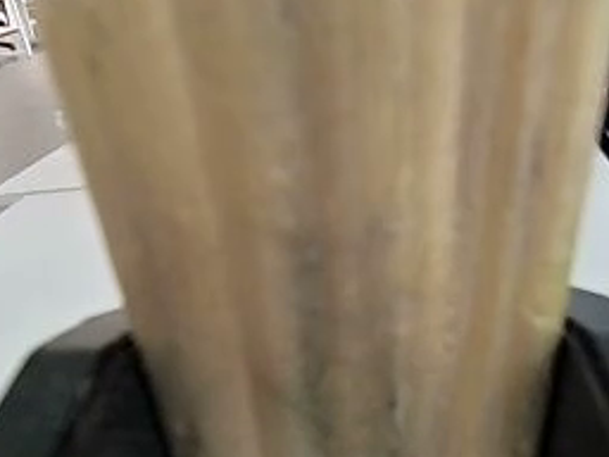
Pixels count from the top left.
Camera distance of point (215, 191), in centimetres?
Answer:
approx. 6.2 cm
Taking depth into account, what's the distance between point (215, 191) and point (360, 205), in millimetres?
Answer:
approx. 13 mm
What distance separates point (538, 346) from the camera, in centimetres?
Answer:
approx. 7.0 cm
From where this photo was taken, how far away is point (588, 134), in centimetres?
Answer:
approx. 6.4 cm
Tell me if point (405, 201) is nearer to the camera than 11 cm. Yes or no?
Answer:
yes
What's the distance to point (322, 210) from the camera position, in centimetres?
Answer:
approx. 6.2 cm
